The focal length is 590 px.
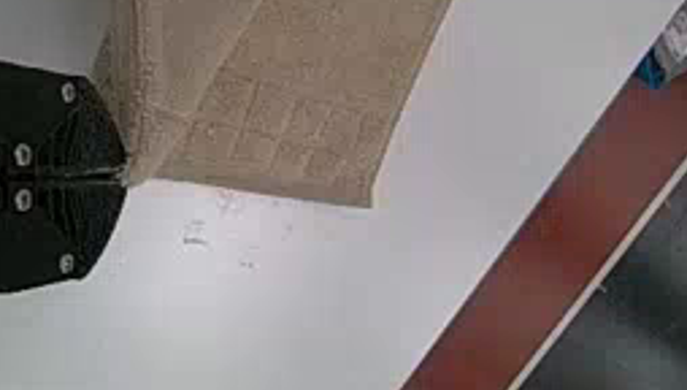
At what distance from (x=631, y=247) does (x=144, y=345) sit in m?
2.984

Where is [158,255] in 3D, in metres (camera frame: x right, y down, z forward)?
(-0.114, 0.037, 0.359)

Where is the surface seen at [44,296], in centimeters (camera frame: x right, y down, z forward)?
(-17.0, 5.8, 32.8)

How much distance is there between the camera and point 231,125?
0.333 meters

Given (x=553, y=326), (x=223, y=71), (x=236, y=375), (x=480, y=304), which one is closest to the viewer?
(x=223, y=71)

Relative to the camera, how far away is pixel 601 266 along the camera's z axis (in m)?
2.828

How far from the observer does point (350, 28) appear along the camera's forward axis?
0.344 m

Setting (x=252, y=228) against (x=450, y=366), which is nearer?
(x=252, y=228)

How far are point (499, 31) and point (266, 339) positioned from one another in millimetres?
290

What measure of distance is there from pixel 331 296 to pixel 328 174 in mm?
124

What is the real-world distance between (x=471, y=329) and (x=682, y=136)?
1293 mm

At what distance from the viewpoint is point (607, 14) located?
1.622ft

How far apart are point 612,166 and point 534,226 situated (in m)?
0.443

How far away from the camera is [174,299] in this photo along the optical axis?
382 mm

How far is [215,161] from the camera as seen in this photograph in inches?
13.37

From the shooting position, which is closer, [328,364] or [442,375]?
[328,364]

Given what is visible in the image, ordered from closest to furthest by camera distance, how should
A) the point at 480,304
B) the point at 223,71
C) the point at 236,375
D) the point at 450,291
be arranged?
the point at 223,71 < the point at 236,375 < the point at 450,291 < the point at 480,304

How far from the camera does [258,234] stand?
396mm

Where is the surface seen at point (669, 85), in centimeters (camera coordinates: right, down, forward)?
(128.5, -43.4, 234.0)

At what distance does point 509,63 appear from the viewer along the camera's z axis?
45.5 cm

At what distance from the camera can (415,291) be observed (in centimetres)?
53.4

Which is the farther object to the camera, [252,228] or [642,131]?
[642,131]

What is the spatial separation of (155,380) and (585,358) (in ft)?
11.062
